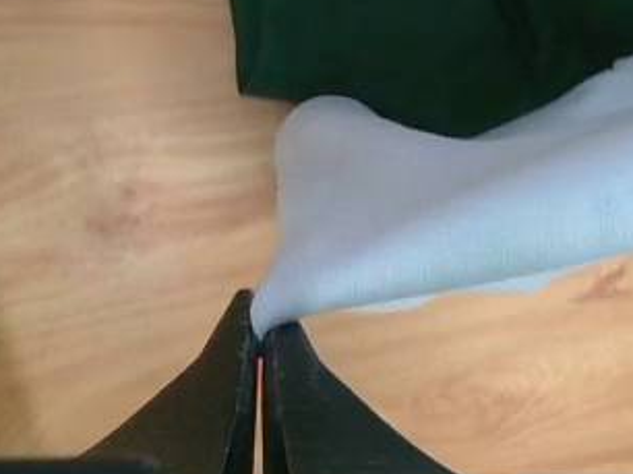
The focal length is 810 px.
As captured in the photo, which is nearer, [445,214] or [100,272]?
[445,214]

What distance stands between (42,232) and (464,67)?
0.571 feet

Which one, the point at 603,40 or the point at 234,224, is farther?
the point at 234,224

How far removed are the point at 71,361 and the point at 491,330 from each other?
173mm

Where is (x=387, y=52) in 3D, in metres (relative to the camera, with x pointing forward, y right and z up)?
(0.288, 0.025, 0.066)

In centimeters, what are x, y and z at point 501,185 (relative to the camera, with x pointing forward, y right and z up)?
(15.4, 3.5, 1.0)

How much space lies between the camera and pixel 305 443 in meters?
0.081

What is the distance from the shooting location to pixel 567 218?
0.150m

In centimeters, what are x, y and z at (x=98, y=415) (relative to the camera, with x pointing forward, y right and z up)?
(33.5, -9.1, -7.4)

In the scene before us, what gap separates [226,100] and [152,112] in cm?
2.9

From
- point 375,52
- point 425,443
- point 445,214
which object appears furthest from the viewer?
point 425,443

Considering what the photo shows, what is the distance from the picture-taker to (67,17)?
295mm

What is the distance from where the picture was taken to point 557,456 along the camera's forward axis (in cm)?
35.3

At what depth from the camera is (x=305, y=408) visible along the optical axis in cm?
9.2

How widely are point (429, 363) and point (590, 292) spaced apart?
0.071 m

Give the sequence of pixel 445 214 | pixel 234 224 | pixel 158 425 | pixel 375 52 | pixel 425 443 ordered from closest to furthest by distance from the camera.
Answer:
pixel 158 425, pixel 445 214, pixel 375 52, pixel 234 224, pixel 425 443

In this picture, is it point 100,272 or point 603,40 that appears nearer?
point 603,40

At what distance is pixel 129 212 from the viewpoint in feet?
1.034

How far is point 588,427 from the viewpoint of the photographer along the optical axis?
35.1cm

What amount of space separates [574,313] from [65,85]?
0.223 meters

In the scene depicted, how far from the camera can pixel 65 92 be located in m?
0.302

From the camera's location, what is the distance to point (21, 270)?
0.318m

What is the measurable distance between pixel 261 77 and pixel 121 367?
13.3 cm
